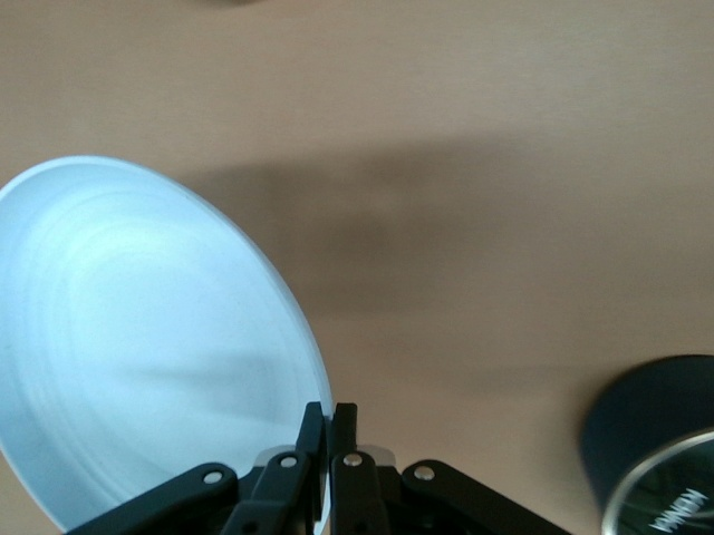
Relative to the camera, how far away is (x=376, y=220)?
333 mm

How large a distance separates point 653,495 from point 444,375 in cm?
15.5

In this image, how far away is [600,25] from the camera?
0.863 feet

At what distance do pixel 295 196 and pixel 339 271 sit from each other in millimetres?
69

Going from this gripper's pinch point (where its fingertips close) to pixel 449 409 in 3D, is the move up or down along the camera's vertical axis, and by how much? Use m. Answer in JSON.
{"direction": "down", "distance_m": 0.061}

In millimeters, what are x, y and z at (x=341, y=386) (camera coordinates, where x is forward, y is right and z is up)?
(383, -16, -104)

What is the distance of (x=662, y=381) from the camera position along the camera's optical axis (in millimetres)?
300

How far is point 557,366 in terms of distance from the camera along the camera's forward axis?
1.113ft

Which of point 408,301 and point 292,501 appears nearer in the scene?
point 292,501

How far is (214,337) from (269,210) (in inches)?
7.09

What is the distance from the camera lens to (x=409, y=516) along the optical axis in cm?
10.7

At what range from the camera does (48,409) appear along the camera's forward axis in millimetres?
203

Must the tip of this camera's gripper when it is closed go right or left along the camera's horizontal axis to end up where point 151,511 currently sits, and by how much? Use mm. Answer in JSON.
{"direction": "left", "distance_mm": 36}

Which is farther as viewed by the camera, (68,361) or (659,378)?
(659,378)

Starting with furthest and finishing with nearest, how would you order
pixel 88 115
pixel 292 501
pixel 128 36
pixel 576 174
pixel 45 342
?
pixel 88 115
pixel 128 36
pixel 576 174
pixel 45 342
pixel 292 501

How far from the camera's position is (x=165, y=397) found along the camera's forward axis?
0.661ft

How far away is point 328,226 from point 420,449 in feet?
0.71

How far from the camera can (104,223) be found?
173mm

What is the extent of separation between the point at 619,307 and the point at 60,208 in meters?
0.35

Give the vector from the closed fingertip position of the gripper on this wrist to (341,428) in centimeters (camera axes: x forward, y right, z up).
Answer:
(-2.6, 0.5, 0.9)

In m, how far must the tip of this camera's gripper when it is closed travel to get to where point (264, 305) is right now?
0.05

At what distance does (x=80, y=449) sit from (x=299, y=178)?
0.22 meters

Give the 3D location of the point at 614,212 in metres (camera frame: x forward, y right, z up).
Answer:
(0.296, 0.176, 0.039)

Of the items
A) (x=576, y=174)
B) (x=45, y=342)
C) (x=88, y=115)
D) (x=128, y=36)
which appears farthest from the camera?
(x=88, y=115)

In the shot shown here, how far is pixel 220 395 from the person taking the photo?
0.635ft

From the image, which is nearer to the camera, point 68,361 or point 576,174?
point 68,361

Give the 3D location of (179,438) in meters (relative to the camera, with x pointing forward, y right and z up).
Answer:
(0.205, -0.086, -0.081)
